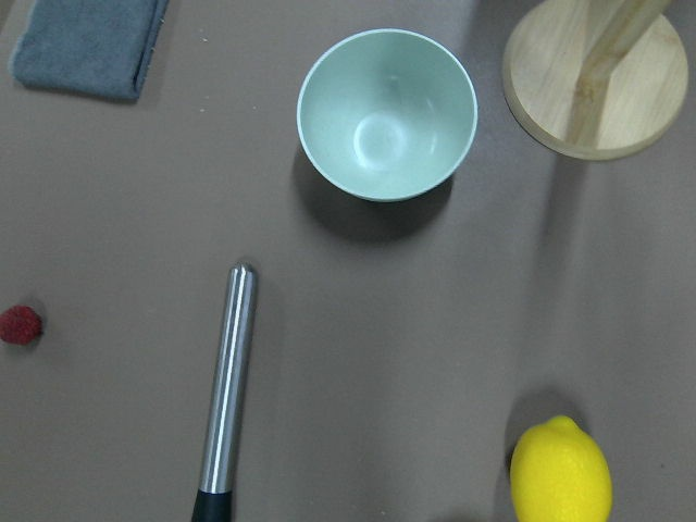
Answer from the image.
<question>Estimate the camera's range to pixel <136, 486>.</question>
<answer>Approx. 39.8 cm.</answer>
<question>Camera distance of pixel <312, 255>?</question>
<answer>Approx. 41.7 cm.</answer>
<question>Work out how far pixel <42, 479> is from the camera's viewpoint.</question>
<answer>Approx. 40.4 cm.</answer>
